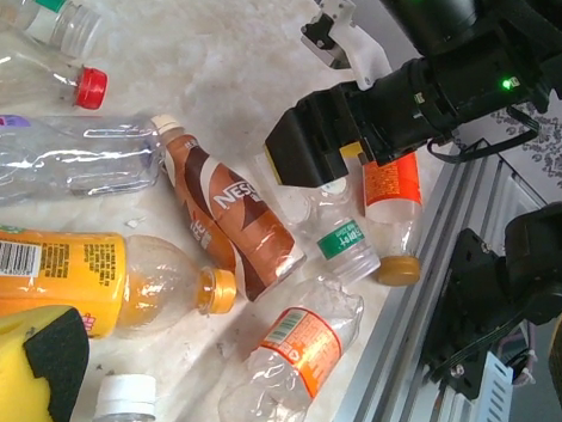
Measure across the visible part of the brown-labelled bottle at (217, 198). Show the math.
True size ≈ 5.0 cm
Endpoints: (189, 221), (242, 179)
Apparent size = √((242 − 189)² + (221 − 179)²) = 68 px
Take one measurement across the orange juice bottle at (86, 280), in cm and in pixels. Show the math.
True size ≈ 5.0 cm
Endpoints: (85, 325), (89, 234)
Apparent size = √((89 − 85)² + (325 − 234)²) = 91 px
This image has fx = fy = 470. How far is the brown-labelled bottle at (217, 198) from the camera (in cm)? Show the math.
Distance = focal length × true size / apparent size = 470 × 5.0 / 68 = 34.6 cm
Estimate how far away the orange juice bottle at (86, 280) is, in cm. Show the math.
Distance = focal length × true size / apparent size = 470 × 5.0 / 91 = 25.8 cm
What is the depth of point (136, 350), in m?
0.306
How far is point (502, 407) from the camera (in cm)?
47.1
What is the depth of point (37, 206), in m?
0.317
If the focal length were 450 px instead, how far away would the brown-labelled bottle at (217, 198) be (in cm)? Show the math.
Distance = focal length × true size / apparent size = 450 × 5.0 / 68 = 33.1 cm
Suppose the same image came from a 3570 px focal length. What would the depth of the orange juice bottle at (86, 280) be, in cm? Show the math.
Distance = focal length × true size / apparent size = 3570 × 5.0 / 91 = 196.2 cm
